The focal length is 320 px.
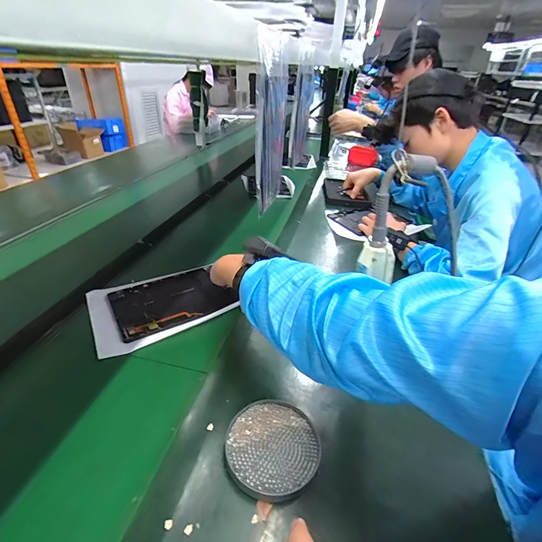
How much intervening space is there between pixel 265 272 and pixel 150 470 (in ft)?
0.894

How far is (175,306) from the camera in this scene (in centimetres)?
64.0

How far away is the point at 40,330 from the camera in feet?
2.142

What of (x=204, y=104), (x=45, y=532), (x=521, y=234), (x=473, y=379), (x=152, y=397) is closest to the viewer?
(x=473, y=379)

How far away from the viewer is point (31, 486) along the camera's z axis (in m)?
0.357

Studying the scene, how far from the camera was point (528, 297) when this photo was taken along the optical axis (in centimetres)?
19.6

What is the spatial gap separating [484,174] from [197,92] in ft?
5.181

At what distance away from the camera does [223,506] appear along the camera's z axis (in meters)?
0.348

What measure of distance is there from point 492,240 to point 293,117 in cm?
55.8

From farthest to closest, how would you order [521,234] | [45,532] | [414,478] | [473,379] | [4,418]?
[521,234], [4,418], [414,478], [45,532], [473,379]

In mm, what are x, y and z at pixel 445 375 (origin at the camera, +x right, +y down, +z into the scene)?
(120, 71, 219)

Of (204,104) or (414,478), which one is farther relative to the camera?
(204,104)

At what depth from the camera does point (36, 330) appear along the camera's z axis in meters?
0.649

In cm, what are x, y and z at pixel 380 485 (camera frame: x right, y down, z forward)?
(13.5, 26.4, 39.4)

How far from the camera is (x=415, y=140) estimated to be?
0.931 meters

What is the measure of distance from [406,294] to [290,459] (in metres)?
0.255

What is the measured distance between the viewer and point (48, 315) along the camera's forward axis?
0.666 m

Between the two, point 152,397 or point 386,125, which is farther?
point 386,125

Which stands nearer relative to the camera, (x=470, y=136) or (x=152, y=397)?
(x=152, y=397)

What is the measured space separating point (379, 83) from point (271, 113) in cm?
232.2

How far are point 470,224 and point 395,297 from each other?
584 millimetres

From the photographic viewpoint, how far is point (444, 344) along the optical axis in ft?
0.738

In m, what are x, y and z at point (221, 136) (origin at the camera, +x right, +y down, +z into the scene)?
(-0.404, -1.087, 2.595)
